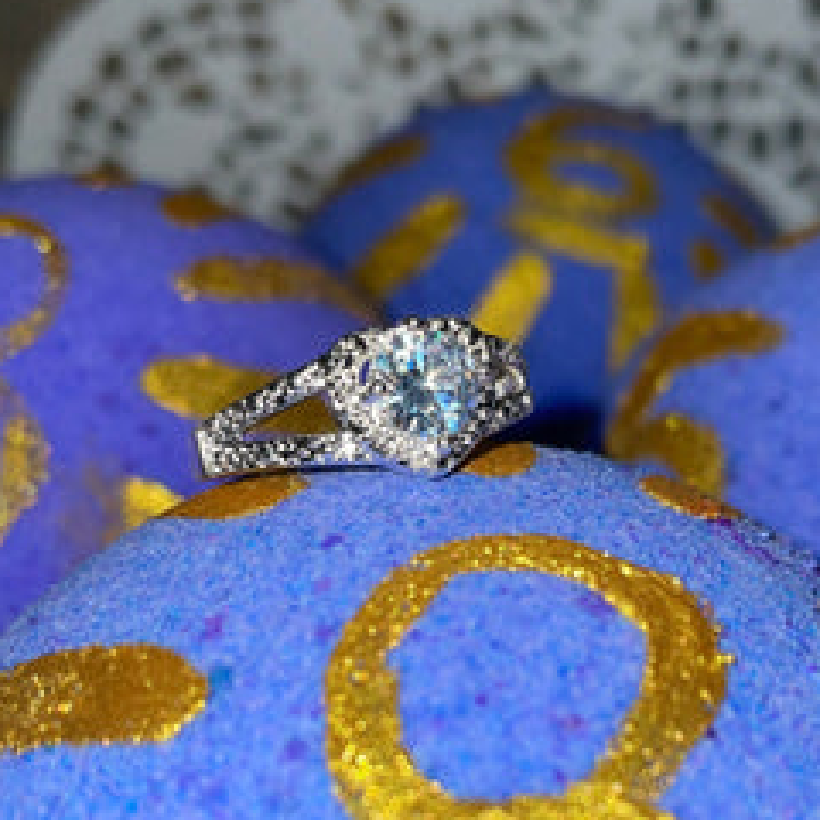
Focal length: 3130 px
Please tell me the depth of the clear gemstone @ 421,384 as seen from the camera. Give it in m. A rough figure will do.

around 0.19 m

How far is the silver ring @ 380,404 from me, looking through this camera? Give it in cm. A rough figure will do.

around 19 cm

